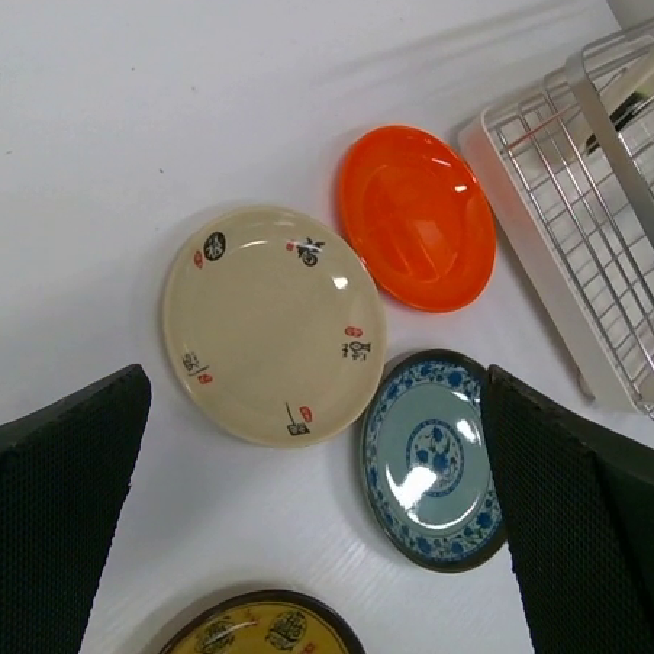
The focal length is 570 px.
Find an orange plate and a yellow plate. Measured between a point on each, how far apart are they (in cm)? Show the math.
Orange plate: pixel (418, 222), depth ≈ 44.3 cm
Yellow plate: pixel (261, 621), depth ≈ 30.8 cm
Gap in the image plane ≈ 26.0 cm
Depth gap = 44.3 − 30.8 = 13.5 cm
Total distance = √(gap in the image plane² + depth gap²) = √(26.0² + 13.5²) = 29.3 cm
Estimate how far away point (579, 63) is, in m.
0.37
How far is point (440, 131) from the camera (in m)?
0.49
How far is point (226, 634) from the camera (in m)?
0.30
